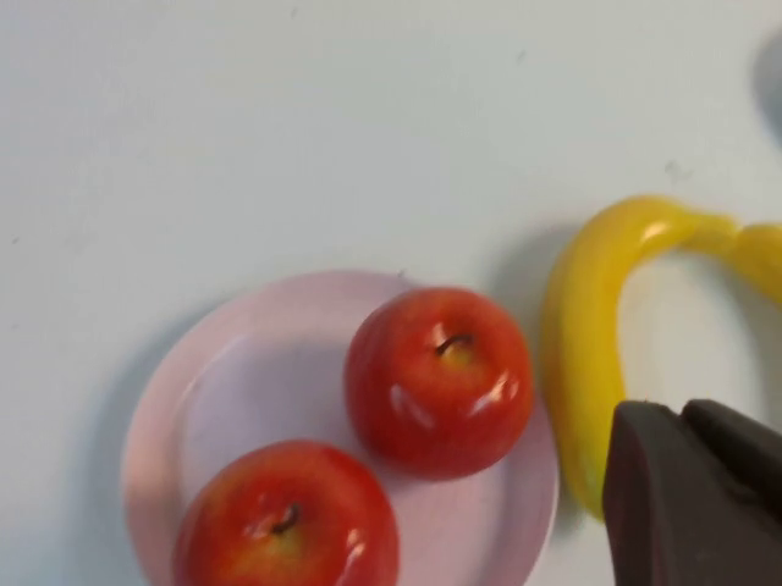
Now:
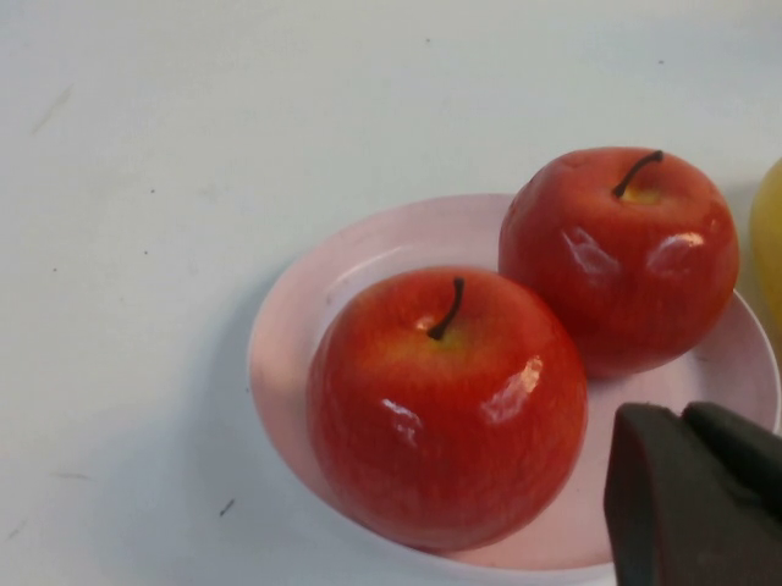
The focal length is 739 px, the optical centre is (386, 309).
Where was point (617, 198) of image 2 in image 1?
[437, 363]
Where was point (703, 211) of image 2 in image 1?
[503, 378]
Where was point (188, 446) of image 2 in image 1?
[77, 555]
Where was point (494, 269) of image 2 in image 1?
[347, 342]
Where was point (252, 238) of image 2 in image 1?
[118, 306]
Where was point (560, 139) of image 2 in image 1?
[416, 167]
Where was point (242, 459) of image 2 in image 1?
[126, 566]
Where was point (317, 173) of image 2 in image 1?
[179, 216]
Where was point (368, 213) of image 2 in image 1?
[231, 269]
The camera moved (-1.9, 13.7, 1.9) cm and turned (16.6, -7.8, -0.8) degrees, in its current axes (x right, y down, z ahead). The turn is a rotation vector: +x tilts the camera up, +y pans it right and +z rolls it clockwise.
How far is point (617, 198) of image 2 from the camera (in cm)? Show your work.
In image 1: (437, 363)
Lens distortion: small
Without the rotation = (437, 363) rotated by (-16.6, 7.8, 0.8) degrees = (545, 595)
Disparity in y = 595 - 198 = 397 px
Pixels from centre = 595 - 309 = 286 px
Depth = (focal length * move down - pixels from centre * move ahead) / disparity = (739 * 13.7 - 286 * 1.9) / 397 = (10124.3 - 543.4) / 397 = 9580.9 / 397 = 24.1 cm
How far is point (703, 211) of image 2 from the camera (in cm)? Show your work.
In image 1: (503, 378)
Lens distortion: small
Without the rotation = (503, 378) rotated by (-16.6, 7.8, 0.8) degrees = (620, 616)
Disparity in y = 616 - 211 = 405 px
Pixels from centre = 616 - 309 = 307 px
Depth = (focal length * move down - pixels from centre * move ahead) / disparity = (739 * 13.7 - 307 * 1.9) / 405 = (10124.3 - 583.3) / 405 = 9541 / 405 = 23.6 cm
